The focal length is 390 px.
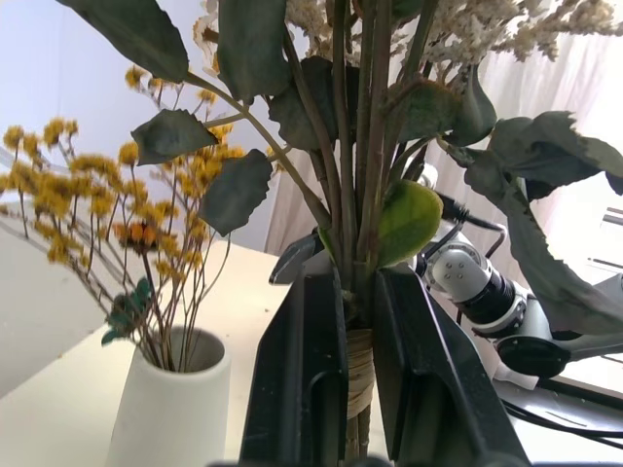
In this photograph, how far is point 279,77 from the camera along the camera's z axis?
8.6cm

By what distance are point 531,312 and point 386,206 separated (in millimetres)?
361

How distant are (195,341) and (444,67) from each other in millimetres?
230

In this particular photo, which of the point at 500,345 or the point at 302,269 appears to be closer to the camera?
the point at 302,269

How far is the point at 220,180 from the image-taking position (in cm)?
10.2

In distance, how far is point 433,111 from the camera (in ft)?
0.274

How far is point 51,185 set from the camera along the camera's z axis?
16.8 cm

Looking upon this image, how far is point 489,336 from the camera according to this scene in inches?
15.49

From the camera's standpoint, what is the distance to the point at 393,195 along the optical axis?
0.294ft

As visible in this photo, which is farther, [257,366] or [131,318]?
[131,318]

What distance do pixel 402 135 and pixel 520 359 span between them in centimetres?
37.3

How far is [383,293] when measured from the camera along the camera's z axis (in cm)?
8.1

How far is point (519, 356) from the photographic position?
374mm

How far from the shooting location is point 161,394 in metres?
0.219

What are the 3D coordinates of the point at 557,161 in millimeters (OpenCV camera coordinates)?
(56, -17, 86)

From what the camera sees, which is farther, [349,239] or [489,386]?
[349,239]

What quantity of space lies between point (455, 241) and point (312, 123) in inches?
11.92

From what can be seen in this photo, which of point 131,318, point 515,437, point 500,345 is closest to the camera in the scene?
point 515,437

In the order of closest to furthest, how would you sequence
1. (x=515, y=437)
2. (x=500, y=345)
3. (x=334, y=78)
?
(x=515, y=437)
(x=334, y=78)
(x=500, y=345)

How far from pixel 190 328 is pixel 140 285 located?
0.046 meters

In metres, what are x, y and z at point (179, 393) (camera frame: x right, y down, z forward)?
(-0.075, 0.091, 0.220)

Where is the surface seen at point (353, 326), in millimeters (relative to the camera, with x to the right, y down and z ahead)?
(10, 21, 90)
